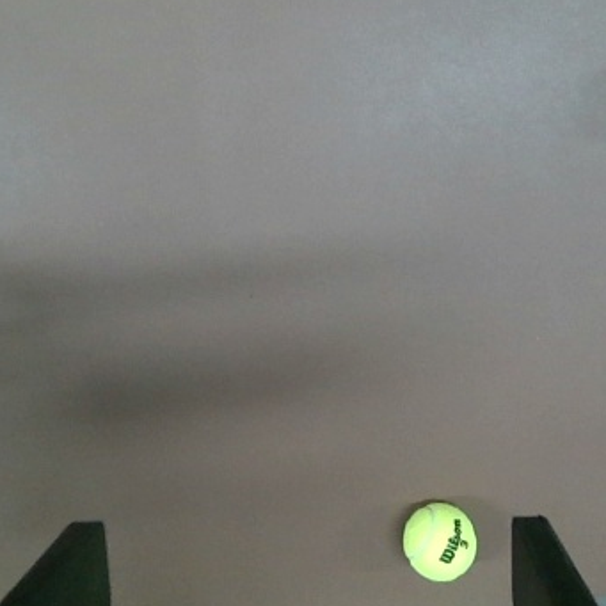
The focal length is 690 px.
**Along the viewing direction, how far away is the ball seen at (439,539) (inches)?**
The ball seen at (439,539) sits about 24 inches away.

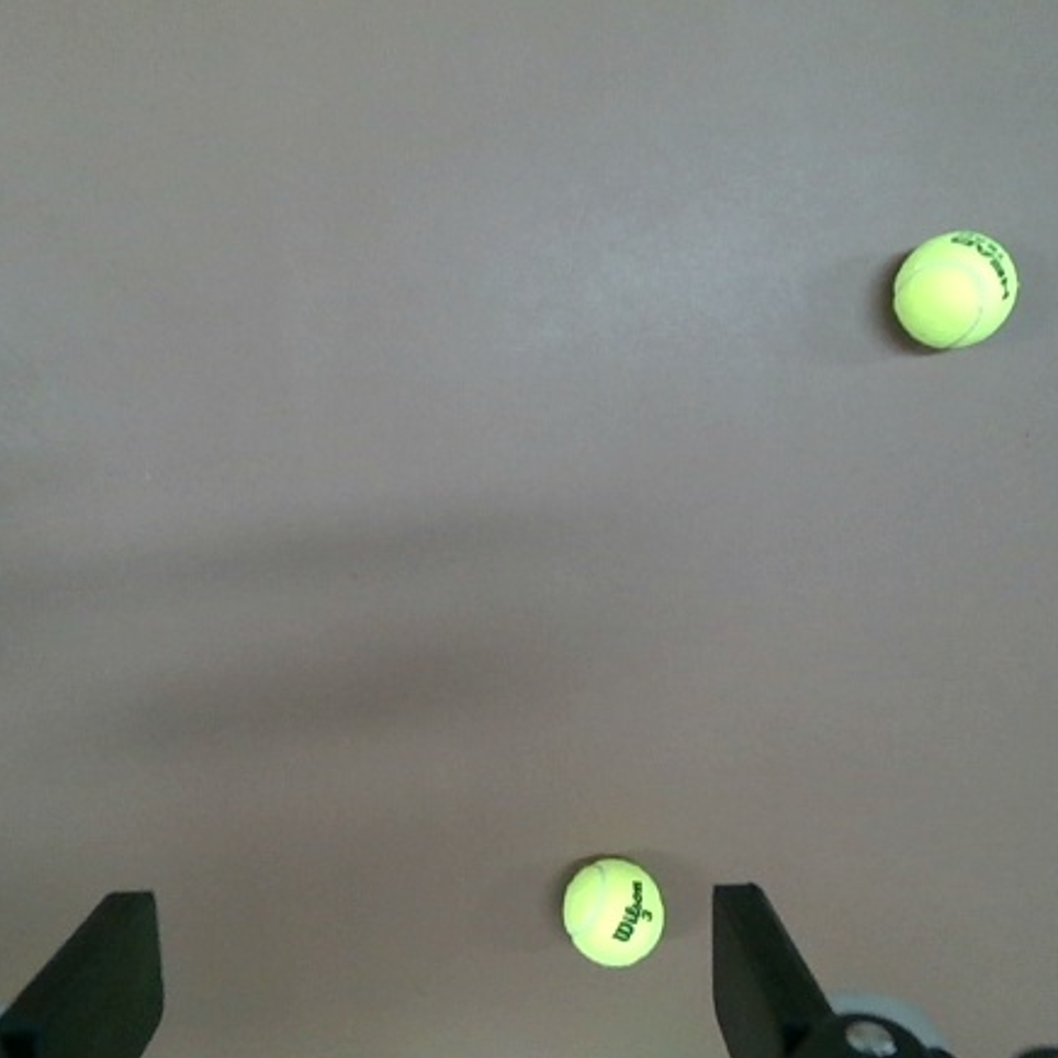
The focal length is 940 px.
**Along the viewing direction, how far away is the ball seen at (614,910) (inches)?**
The ball seen at (614,910) sits about 24 inches away.

